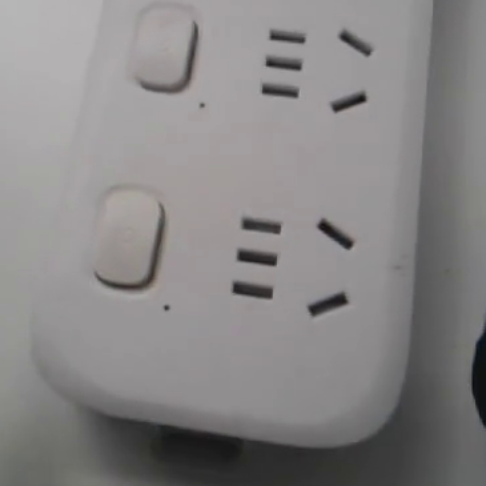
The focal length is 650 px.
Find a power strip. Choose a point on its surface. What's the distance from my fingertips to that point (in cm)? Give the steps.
Where the fingertips would meet: pixel (215, 373), depth ≈ 12.0 cm
Power strip: pixel (228, 289), depth ≈ 12.0 cm
Forward = object depth - fingertip depth = 12.0 - 12.0 = 0.0 cm
Right of the fingertips ≈ 0.2 cm
Down from the fingertips ≈ -1.5 cm
Straight-line distance = √(forward² + right² + down²) = √(0.0² + 0.2² + (-1.5)²) = 1.5 cm
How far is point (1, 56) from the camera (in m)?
0.169
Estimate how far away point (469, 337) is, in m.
0.148
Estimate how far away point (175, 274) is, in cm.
12.1
